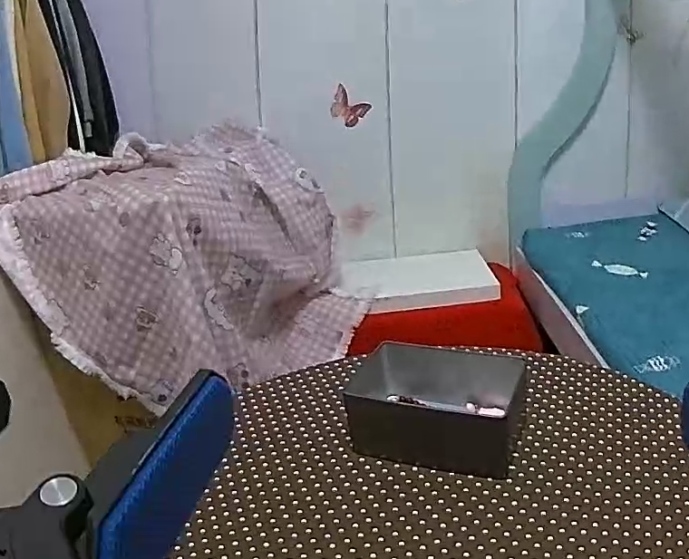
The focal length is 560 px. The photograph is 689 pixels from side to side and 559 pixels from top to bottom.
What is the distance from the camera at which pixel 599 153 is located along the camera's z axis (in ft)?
5.433

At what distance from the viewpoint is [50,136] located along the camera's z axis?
3.992ft

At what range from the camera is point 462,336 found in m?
1.530

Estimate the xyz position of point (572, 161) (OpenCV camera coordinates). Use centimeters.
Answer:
(73.0, -37.7, 166.9)

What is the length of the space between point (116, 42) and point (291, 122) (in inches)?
24.29

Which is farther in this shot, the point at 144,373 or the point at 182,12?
the point at 182,12

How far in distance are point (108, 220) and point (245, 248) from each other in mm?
315

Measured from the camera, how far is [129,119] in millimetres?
1588

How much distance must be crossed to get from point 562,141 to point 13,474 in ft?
5.793

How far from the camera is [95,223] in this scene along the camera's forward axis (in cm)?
100.6

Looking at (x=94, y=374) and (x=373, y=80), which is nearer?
(x=94, y=374)

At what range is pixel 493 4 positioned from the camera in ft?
4.934

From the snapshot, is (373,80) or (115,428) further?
(373,80)

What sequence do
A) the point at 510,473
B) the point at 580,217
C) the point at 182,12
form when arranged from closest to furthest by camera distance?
the point at 510,473, the point at 182,12, the point at 580,217

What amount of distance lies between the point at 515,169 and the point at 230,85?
932 millimetres

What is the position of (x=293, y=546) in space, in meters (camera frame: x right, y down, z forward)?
(-0.048, 0.207, 0.401)

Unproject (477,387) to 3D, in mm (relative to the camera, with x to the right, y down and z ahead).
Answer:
(123, 104, 516)

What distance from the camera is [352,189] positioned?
1.743m

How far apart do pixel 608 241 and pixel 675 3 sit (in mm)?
855

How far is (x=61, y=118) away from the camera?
1.251 m

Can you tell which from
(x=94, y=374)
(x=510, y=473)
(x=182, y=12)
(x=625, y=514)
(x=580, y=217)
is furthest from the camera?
(x=580, y=217)

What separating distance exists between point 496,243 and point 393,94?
0.594 m

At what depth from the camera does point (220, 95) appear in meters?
1.633
